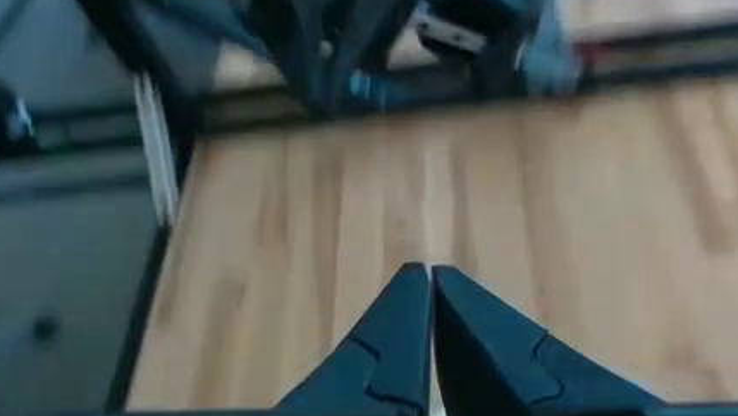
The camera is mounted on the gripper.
Input: If I'm looking through this camera, how far away is the spot at (510, 193)? Reply in plain English.
Output: The camera is 21.5 inches from the spot at (510, 193).
Input: Assess if the spot at (362, 141) is at a larger distance from the camera than the spot at (121, 373). Answer yes or no.
Output: yes
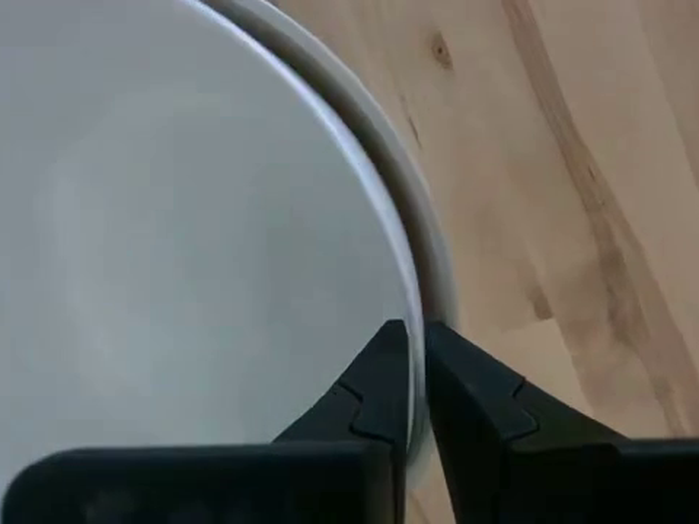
Input: If I'm looking through this camera, how far away is the spot at (476, 139)? Reply in plain English.
Output: The camera is 9.7 inches from the spot at (476, 139).
Input: Assess if the spot at (70, 235) is at a larger distance from the camera than the spot at (626, 245). Answer yes or no.
Output: no
